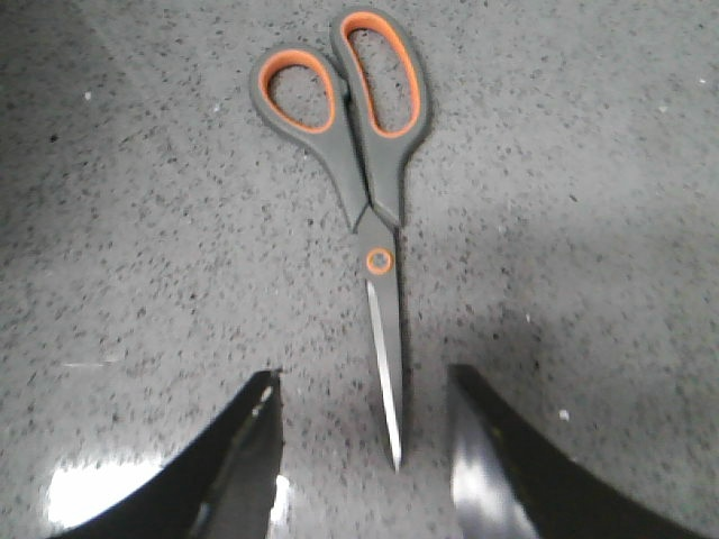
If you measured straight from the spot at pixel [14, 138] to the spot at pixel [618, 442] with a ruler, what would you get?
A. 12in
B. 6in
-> A.
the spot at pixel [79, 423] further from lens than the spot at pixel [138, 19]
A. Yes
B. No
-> B.
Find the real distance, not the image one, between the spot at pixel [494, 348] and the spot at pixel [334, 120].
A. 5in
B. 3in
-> A.
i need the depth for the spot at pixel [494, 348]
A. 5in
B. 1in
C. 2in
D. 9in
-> D.
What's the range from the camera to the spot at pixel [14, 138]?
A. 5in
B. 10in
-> B.
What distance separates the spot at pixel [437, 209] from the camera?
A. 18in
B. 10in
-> B.
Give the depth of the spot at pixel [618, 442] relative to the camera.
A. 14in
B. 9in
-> B.
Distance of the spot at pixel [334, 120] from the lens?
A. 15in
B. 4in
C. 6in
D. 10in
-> D.
